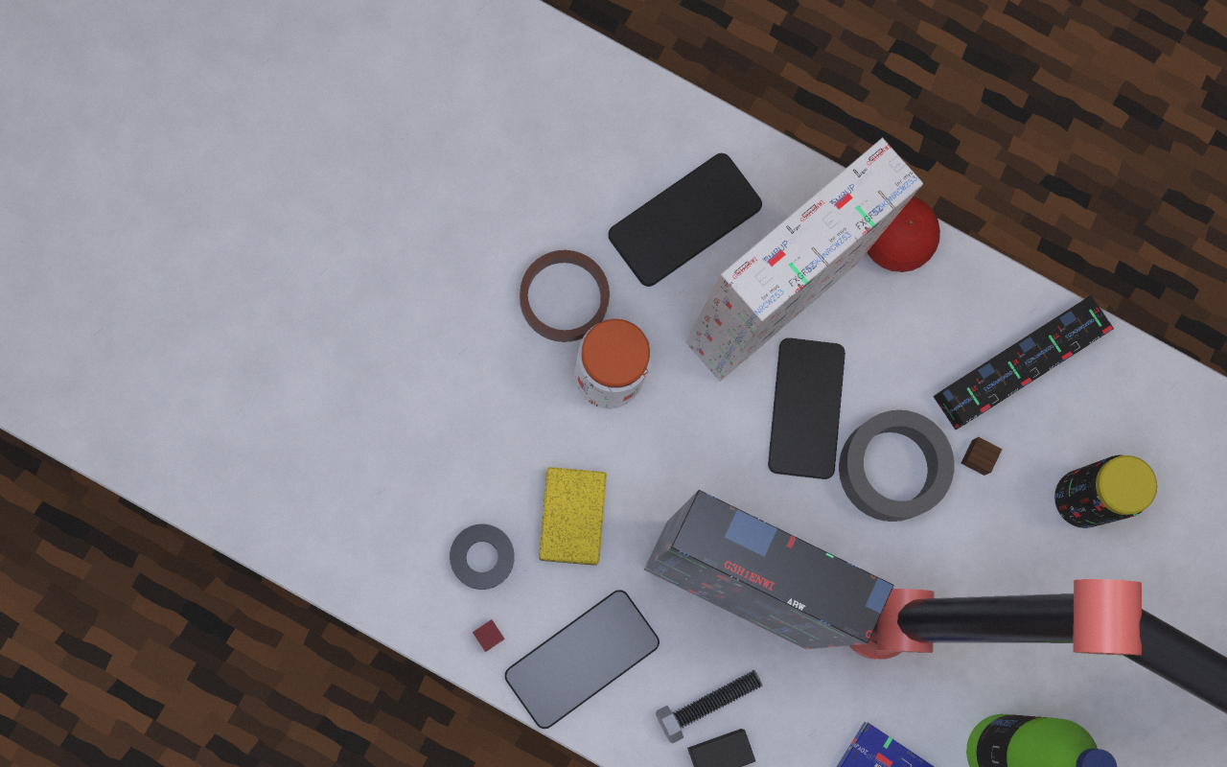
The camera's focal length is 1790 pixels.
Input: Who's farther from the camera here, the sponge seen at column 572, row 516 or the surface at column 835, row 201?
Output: I think the sponge seen at column 572, row 516.
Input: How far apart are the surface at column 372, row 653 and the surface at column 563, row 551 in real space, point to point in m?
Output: Approximately 0.71 m.
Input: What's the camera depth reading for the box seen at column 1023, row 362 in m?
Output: Maybe 1.83 m.
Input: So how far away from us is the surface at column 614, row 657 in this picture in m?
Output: The surface at column 614, row 657 sits about 1.79 m away.
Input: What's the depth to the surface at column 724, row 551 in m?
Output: Around 1.50 m.
